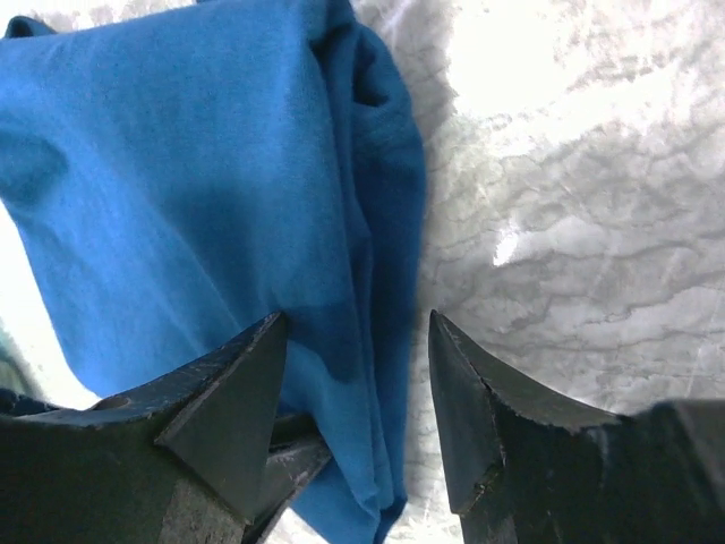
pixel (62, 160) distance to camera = 19 cm
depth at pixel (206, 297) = 18 cm
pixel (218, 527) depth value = 9 cm
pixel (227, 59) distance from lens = 12 cm
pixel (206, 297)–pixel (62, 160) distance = 9 cm
